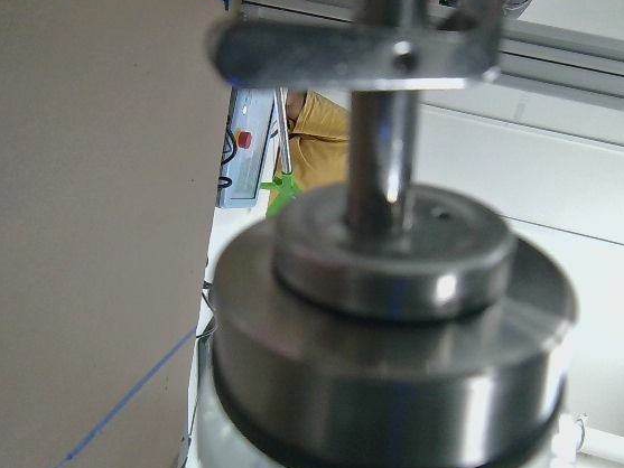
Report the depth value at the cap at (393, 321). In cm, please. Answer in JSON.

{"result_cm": 15.3}

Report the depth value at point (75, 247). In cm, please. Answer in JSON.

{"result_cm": 36.9}

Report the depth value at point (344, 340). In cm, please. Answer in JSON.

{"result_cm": 14.7}

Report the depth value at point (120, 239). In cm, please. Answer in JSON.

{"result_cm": 43.0}

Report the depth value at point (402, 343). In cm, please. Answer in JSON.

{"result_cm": 14.9}

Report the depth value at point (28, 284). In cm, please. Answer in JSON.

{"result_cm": 32.8}

